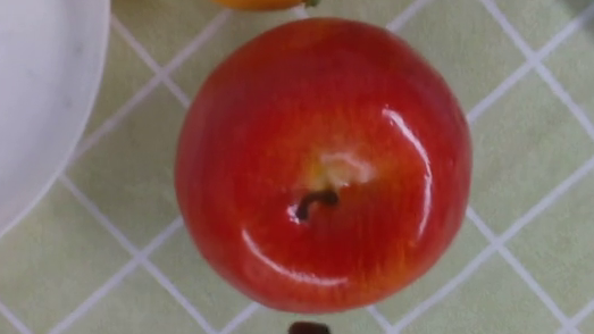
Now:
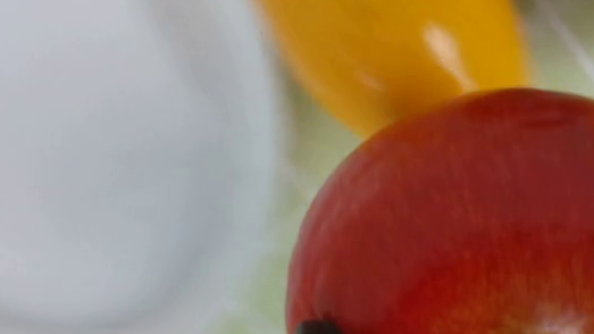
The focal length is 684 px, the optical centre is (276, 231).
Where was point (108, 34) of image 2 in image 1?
out of view
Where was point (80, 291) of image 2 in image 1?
out of view
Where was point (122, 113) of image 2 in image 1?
out of view
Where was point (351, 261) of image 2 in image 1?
moved
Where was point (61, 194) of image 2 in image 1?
out of view
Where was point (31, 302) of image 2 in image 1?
out of view
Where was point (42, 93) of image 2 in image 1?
out of view
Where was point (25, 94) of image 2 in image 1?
out of view
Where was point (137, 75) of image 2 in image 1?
out of view
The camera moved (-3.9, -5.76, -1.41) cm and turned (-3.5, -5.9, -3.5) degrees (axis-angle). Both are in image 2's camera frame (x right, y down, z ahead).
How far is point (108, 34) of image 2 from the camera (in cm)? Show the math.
Same point in image 1: out of view, so can't triangulate
Depth ≈ 23.8 cm
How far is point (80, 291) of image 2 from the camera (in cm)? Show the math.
Same point in image 1: out of view, so can't triangulate
Depth ≈ 26.7 cm
